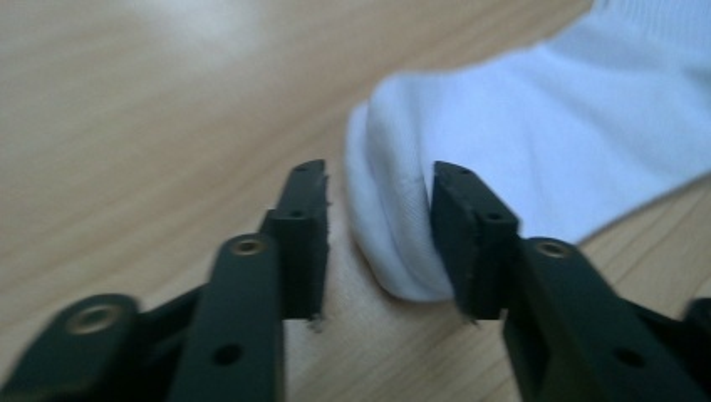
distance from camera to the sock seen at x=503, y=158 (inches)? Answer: approximately 5.4 inches
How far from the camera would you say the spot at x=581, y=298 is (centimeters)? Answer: approximately 6.0 centimeters
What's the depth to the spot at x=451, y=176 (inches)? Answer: approximately 3.8 inches
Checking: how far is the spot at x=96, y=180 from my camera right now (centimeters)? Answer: approximately 14.2 centimeters
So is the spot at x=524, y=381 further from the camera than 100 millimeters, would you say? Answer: no
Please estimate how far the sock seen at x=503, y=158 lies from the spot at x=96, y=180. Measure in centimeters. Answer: approximately 15.9 centimeters
